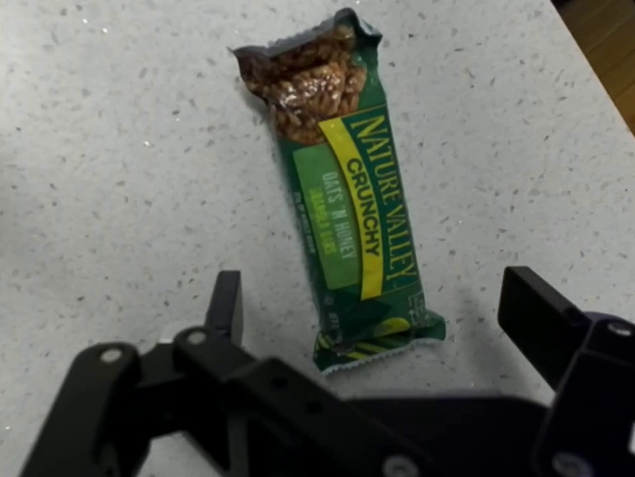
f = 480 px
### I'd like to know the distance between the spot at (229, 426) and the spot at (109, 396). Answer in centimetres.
2.4 cm.

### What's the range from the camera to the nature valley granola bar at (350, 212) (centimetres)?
17.0 cm.

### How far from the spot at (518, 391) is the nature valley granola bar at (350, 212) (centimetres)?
12.8 cm.

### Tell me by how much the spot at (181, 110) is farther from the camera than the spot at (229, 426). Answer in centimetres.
8.2 cm.

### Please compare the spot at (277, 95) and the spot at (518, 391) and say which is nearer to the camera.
The spot at (277, 95).

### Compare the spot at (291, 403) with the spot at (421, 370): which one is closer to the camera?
The spot at (291, 403).

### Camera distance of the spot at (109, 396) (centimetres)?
9.0 cm.

